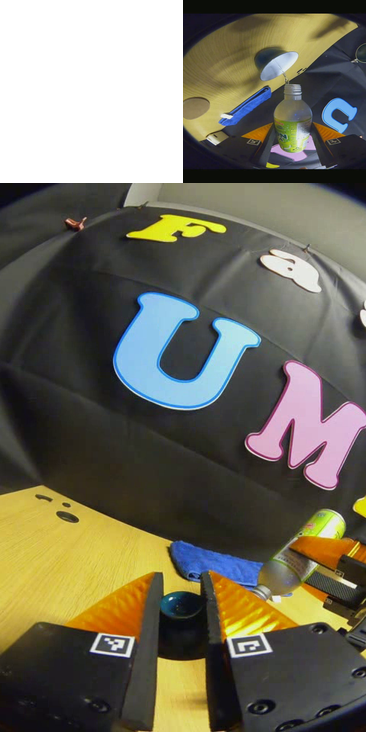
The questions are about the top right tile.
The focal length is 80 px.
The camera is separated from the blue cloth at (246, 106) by 14.6 in.
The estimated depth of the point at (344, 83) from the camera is 17.1 in.
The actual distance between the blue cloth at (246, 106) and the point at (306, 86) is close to 17.7 in.
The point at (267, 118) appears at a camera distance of 17.7 in.
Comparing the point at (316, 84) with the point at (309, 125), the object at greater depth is the point at (316, 84).
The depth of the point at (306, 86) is 21.8 in.
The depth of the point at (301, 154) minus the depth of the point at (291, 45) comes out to 3.1 in.
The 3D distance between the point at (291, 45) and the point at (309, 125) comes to 10.3 in.
